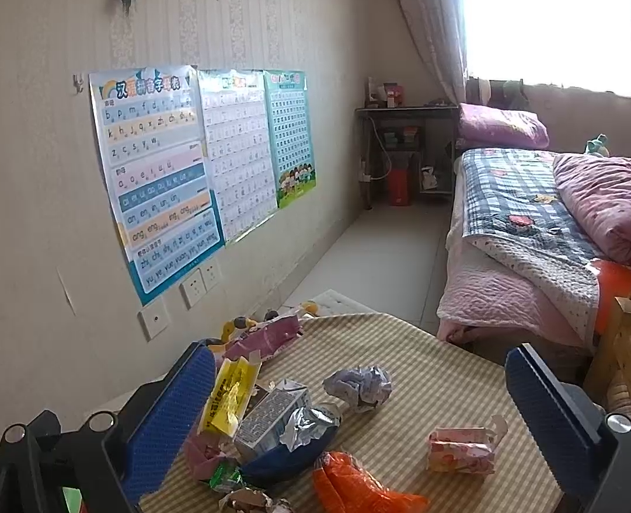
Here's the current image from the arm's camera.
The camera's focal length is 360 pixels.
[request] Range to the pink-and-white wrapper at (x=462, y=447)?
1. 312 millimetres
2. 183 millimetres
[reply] 1.
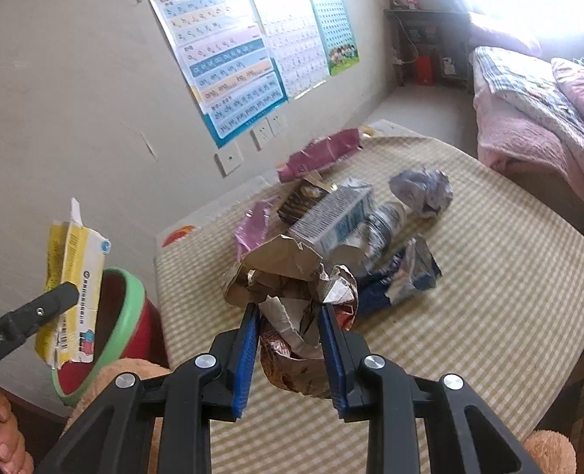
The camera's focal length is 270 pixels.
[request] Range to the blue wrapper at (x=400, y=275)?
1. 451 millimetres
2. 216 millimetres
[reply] 2.
